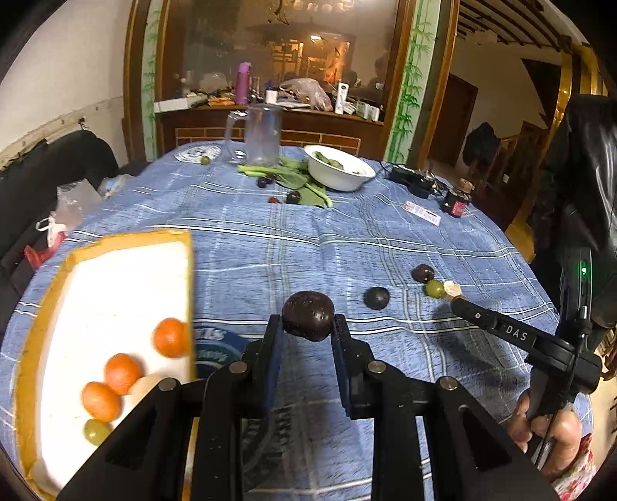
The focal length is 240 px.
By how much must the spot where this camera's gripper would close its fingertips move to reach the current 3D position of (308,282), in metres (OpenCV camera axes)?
(0.001, -0.010, 0.120)

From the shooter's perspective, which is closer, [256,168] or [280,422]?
[280,422]

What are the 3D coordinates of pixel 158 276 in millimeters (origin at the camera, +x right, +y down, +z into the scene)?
(-170, 19, 232)

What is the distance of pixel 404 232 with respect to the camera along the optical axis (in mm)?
376

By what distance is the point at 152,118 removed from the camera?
1028mm

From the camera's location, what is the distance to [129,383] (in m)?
0.123

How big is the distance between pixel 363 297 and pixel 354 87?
1.225 metres

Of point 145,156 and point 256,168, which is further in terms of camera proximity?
point 145,156

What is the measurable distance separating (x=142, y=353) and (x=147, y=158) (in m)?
1.579

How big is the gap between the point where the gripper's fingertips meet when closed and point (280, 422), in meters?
0.086

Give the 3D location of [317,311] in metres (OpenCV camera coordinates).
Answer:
(0.005, 0.026, 0.116)

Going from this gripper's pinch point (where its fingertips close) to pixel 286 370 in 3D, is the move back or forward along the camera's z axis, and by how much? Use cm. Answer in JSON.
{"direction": "forward", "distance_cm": 4.2}

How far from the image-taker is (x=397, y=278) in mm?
291

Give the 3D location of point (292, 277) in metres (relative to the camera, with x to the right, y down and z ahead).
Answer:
(-0.016, 0.019, 0.258)

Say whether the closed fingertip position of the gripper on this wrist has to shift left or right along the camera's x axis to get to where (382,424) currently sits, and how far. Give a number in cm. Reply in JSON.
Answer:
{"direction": "right", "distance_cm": 2.1}

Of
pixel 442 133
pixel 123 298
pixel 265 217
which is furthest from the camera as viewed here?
pixel 442 133

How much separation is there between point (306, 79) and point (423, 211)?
931mm

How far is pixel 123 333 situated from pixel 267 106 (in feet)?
1.546

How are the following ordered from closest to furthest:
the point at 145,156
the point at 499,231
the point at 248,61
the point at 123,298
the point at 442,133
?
the point at 123,298, the point at 499,231, the point at 248,61, the point at 145,156, the point at 442,133

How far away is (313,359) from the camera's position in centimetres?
18.5

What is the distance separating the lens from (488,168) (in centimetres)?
236.8

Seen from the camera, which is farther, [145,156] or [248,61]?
[145,156]

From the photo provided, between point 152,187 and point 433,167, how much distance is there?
4216 mm

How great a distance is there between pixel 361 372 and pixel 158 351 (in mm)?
167

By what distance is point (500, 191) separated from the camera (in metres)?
2.393

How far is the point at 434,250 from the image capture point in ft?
1.142

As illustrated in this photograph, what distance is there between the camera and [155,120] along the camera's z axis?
3.082 ft
